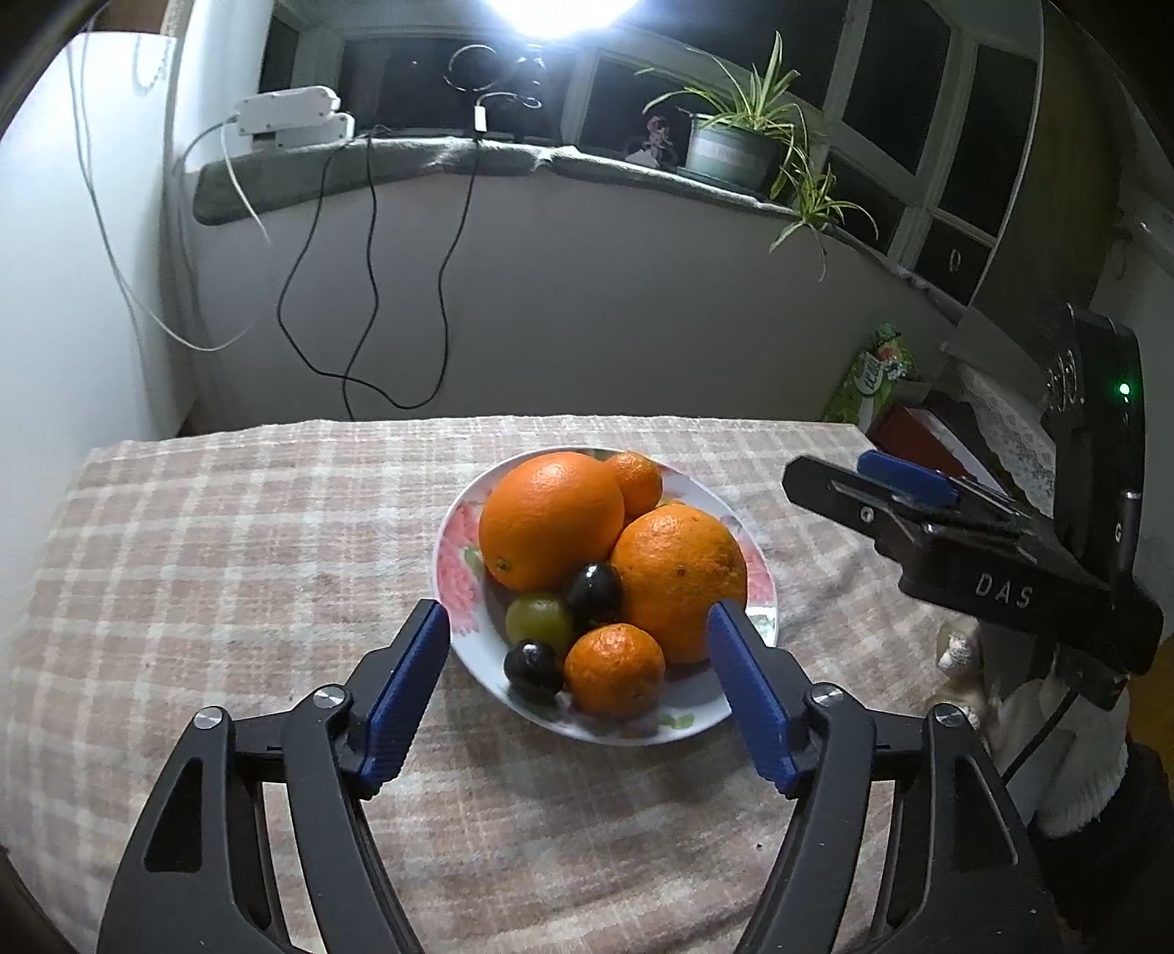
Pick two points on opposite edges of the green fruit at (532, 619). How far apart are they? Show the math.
Physical size ≈ 3.0 cm
Edge pixels: (506, 613), (575, 630)
Apparent size = √((575 − 506)² + (630 − 613)²) = 71 px
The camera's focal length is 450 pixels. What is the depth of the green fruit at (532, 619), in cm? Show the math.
Distance from the camera = focal length × physical size / apparent size = 450 × 3.0 / 71 = 19.0 cm
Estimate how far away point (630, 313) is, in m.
0.61
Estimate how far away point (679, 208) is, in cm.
50.8
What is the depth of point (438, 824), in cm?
14.0
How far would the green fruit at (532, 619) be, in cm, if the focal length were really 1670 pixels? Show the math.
Distance from the camera = focal length × physical size / apparent size = 1670 × 3.0 / 71 = 70.6 cm
